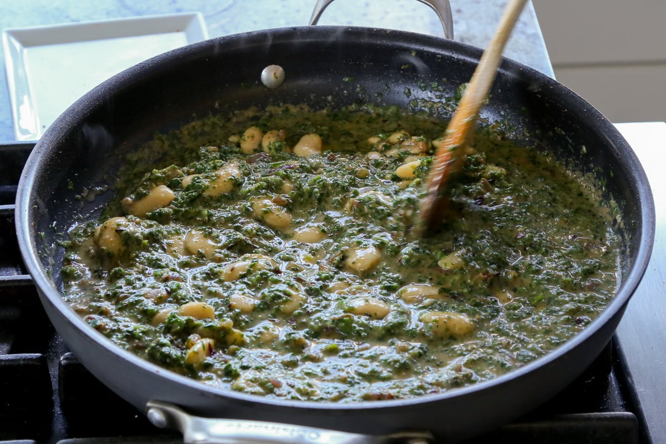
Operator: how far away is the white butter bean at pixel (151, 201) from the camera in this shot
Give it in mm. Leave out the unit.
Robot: 534
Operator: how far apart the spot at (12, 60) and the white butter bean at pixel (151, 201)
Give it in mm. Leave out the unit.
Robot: 171
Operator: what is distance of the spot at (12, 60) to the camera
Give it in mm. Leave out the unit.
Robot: 642
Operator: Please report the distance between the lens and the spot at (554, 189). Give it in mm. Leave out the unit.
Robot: 555
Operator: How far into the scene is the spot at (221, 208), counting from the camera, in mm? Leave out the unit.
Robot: 537
